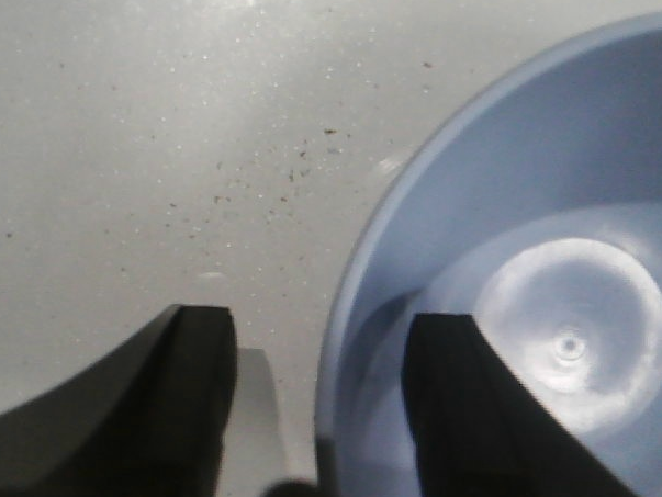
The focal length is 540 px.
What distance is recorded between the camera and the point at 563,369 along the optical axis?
0.481 ft

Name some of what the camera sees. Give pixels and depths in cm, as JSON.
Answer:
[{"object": "blue bowl", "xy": [543, 304], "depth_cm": 14.5}]

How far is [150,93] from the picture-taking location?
13.9cm

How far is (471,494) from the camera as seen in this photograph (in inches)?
2.93

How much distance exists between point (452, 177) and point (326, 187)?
0.044m

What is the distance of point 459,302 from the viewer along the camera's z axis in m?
0.142

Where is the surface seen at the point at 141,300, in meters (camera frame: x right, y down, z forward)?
(-0.050, 0.013, 0.142)

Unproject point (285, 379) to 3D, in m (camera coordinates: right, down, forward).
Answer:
(-0.012, 0.035, 0.145)

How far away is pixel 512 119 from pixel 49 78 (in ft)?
0.377

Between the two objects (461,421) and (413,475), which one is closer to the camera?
(461,421)

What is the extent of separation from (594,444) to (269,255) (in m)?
0.099

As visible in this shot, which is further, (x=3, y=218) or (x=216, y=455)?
(x=3, y=218)

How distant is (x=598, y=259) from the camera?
0.146 metres

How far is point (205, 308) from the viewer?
0.358ft

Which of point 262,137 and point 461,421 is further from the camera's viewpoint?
point 262,137

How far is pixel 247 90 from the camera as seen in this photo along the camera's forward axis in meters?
0.140

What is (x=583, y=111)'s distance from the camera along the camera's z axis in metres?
0.108

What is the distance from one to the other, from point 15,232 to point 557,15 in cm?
15.3
